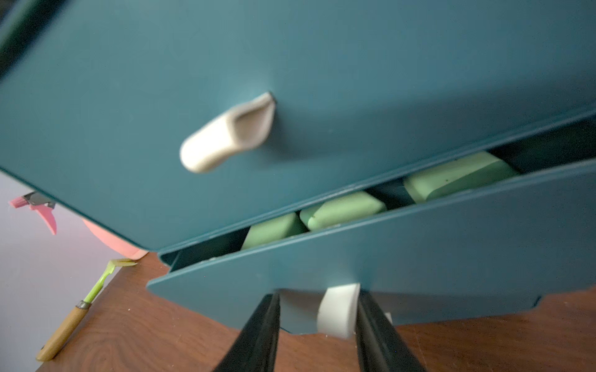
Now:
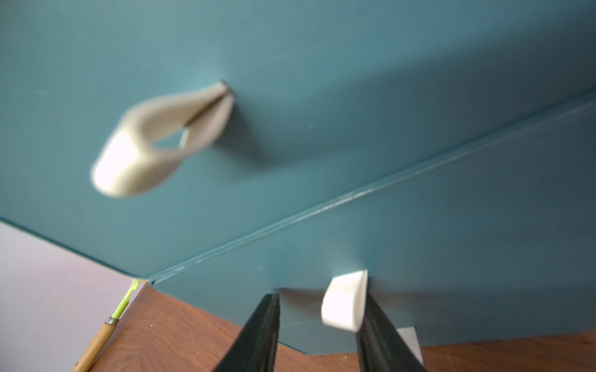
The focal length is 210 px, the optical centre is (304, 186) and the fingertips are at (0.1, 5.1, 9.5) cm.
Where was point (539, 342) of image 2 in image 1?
[487, 321]
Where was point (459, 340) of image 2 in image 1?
[425, 320]
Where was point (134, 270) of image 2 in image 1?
[149, 244]
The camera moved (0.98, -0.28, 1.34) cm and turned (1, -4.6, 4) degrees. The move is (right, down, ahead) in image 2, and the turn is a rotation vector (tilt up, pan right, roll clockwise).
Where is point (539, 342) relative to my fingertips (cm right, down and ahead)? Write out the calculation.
In image 1: (487, 321)
Lens distortion: small, but non-square pixels can throw off triangulation
Depth ≈ 11.8 cm
Right of the camera ≈ 13.3 cm
Down from the camera ≈ 8.3 cm
From the fingertips = (right, down, depth) - fingertips = (13.3, 8.3, 11.8) - (0.1, 5.1, 9.5) = (13.2, 3.2, 2.3) cm
Between the fingers? no
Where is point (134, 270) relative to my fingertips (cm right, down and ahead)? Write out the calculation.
In image 1: (149, 244)
Lens distortion: small
With the camera's turn undone = (149, 244) rotated by (-1, 4.6, -4) degrees = (177, 254)
Disparity in x = 177 - 134 = 43 px
Pixels from centre = 177 - 304 = -127 px
Depth = (focal length · move right - pixels from centre · move ahead) / disparity = (210 · 0.98 - (-127) · 1.34) / 43 = (205.8 - (-170.18)) / 43 = 375.98 / 43 = 8.7 cm
Right of the camera ≈ -7.2 cm
Down from the camera ≈ 3.3 cm
From the fingertips = (right, down, depth) - fingertips = (-7.2, 3.3, 8.7) - (0.1, 5.1, 9.5) = (-7.3, -1.8, -0.8) cm
Between the fingers? no
